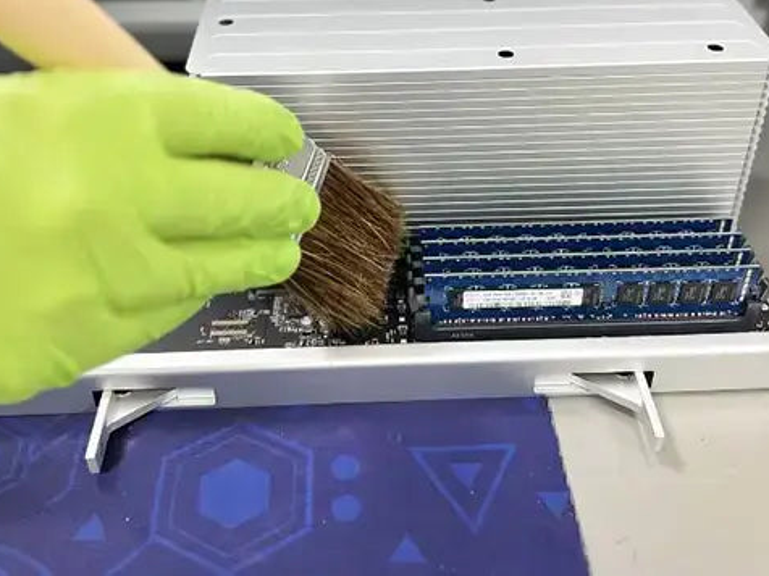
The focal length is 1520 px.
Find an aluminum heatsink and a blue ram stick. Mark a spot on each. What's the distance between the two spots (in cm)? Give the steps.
Aluminum heatsink: at (512, 84), depth ≈ 58.4 cm
Blue ram stick: at (584, 242), depth ≈ 60.6 cm
Offset in the image plane ≈ 6.9 cm
Depth offset = 60.6 - 58.4 = 2.2 cm
Distance = √(offset in the image plane² + depth offset²) = √(6.9² + 2.2²) = 7.2 cm
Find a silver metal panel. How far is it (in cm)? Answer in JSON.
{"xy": [445, 370], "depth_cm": 57.8}
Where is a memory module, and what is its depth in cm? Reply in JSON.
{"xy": [580, 281], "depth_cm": 58.3}
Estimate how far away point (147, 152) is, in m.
0.492
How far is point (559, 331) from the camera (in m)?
0.588
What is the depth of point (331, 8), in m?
0.622
